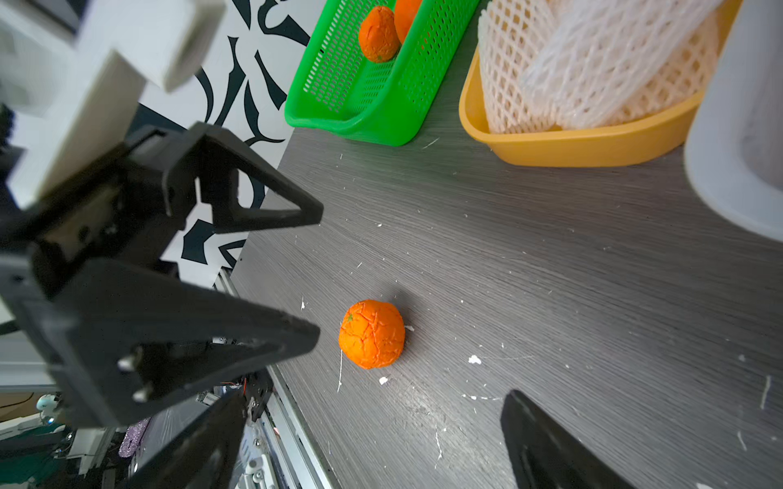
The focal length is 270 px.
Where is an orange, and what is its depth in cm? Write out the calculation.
Location: (373, 328)
Edge pixels: (340, 328), (404, 341)
Size in the image = sqrt((404 - 340)^2 + (341 - 328)^2) = 65 px
Actual size ≈ 6.4 cm
Distance from the camera = focal length * actual size / size in the image = 270 * 6.4 / 65 = 26.6 cm
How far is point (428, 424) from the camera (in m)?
0.255
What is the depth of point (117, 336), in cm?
8.4
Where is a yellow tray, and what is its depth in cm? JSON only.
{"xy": [637, 141], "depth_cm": 17.2}
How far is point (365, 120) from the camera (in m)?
0.298
